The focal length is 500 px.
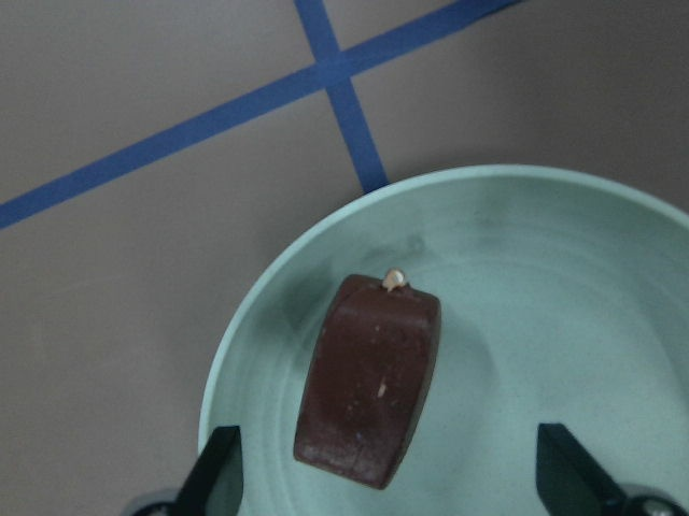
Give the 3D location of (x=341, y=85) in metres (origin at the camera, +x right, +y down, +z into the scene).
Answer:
(-0.003, -0.063, 0.182)

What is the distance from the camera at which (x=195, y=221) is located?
19.6 cm

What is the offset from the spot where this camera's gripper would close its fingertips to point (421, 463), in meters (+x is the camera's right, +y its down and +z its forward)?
(0.015, 0.018, 0.024)

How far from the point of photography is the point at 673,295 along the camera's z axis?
15.7cm

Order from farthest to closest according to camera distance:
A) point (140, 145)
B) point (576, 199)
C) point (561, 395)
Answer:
1. point (140, 145)
2. point (561, 395)
3. point (576, 199)

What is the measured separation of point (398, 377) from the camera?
14.1 centimetres

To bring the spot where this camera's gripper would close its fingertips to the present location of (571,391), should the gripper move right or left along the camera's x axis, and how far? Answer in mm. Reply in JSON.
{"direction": "right", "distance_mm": 65}

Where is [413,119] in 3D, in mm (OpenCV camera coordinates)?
(23, -49, 178)

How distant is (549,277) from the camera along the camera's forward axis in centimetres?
17.0

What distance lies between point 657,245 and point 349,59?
12.0cm

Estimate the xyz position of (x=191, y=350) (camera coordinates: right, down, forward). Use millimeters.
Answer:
(-64, 38, 201)

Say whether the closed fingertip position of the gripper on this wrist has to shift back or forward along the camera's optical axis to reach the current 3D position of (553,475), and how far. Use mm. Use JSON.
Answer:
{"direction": "back", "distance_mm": 27}

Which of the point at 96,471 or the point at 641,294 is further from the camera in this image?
the point at 96,471

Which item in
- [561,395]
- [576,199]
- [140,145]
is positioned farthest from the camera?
[140,145]

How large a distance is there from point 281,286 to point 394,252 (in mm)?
41

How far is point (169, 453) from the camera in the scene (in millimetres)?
206

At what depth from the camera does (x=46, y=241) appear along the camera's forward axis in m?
0.209

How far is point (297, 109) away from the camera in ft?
0.610

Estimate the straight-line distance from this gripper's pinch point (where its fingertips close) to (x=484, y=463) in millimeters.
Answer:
46

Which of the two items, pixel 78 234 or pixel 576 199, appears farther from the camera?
pixel 78 234

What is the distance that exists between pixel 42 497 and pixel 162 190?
5.80 inches

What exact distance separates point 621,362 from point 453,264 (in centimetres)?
6.5

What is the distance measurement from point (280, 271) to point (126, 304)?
8.0 cm

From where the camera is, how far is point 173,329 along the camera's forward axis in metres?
0.201

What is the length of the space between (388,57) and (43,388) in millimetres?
198

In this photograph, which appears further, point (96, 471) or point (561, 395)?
point (96, 471)

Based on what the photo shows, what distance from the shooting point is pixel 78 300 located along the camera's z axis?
8.20 inches
